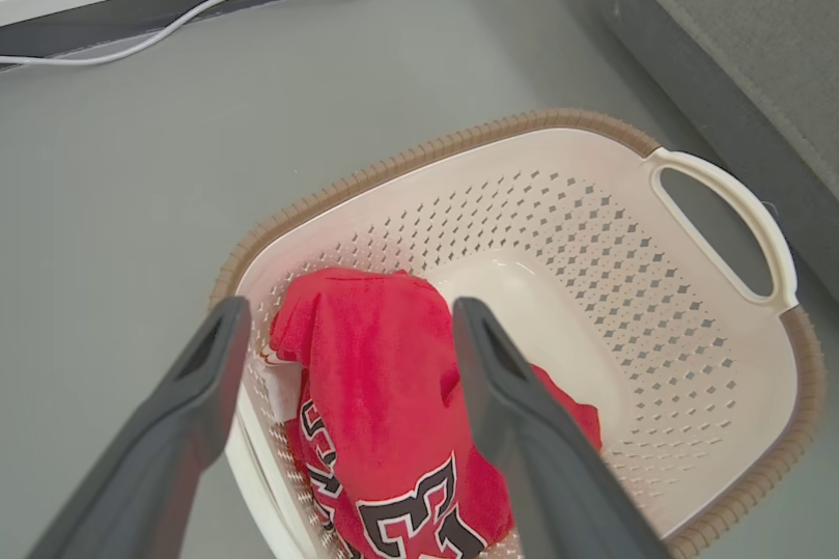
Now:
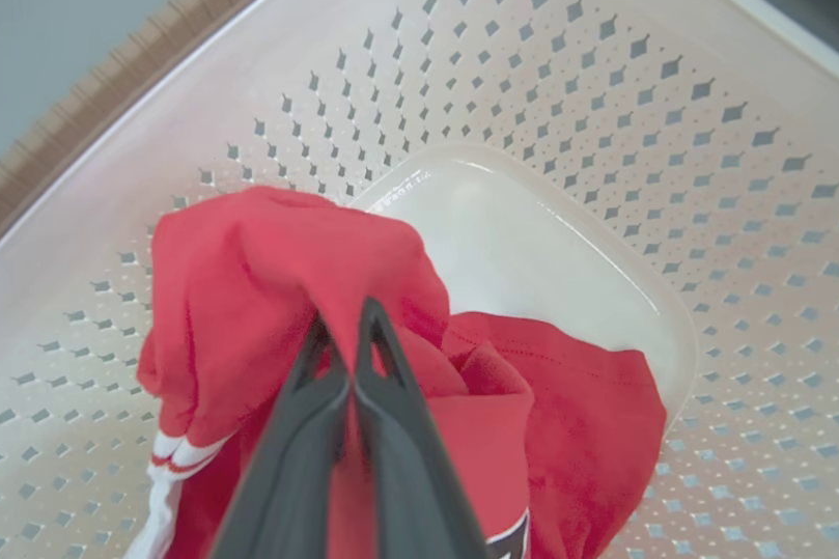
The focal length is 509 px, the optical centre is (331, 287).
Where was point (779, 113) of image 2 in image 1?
[690, 277]
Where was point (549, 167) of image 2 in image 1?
[570, 283]
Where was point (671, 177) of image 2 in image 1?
[636, 303]
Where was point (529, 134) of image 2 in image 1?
[564, 259]
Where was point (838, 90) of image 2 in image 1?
[719, 273]
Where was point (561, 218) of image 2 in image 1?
[569, 316]
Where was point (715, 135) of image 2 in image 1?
[660, 283]
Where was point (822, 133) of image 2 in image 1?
[710, 293]
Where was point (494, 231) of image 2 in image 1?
[526, 311]
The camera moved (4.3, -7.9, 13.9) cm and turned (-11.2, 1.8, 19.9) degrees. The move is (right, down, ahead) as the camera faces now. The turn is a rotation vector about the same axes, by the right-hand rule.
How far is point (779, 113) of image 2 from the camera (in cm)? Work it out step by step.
Match in image 1: (690, 277)
Lens distortion: too large to triangulate
Depth by eye ≈ 15.0 cm
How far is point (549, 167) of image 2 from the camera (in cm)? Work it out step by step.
Match in image 1: (570, 283)
Lens distortion: small
Without the rotation = (570, 283) rotated by (11.2, -1.8, -19.9) degrees = (526, 104)
Disparity in y = 104 - 167 = -63 px
Pixels from centre = 104 - 287 = -183 px
Depth = (focal length · move down - pixels from centre · move ahead) / disparity = (509 · (-7.9) - (-183) · 13.9) / (-63) = (-4021.1 - (-2543.7)) / (-63) = -1477.4 / (-63) = 23.5 cm
